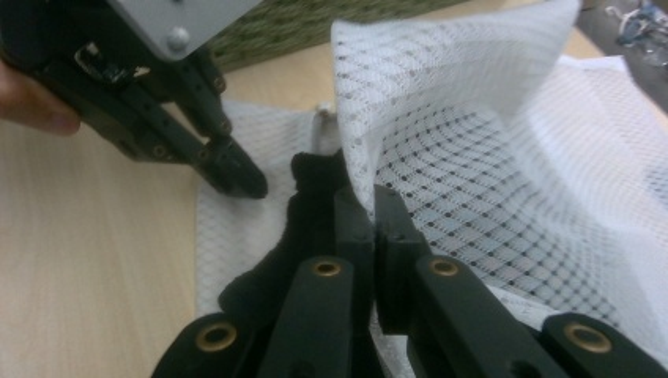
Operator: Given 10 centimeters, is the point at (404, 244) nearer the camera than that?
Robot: yes
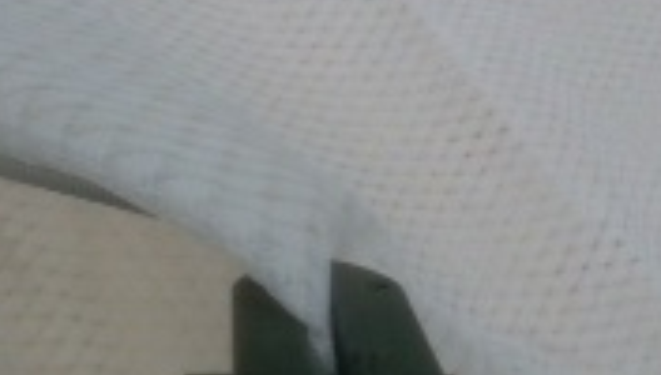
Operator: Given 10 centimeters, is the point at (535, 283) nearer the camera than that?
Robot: no
